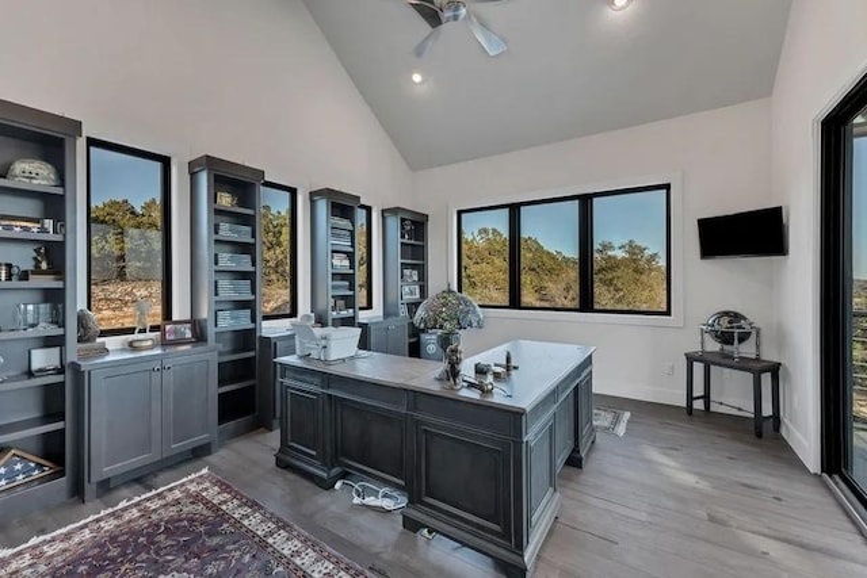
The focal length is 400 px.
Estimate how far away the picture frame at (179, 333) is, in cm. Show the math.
Edge pixels: (160, 335), (197, 332)
Actual span ~ 31.2 cm
Apparent span = sqrt((197 - 160)**2 + (335 - 332)**2) = 37 px
Depth = focal length * actual span / apparent span = 400 * 31.2 / 37 = 337.3 cm
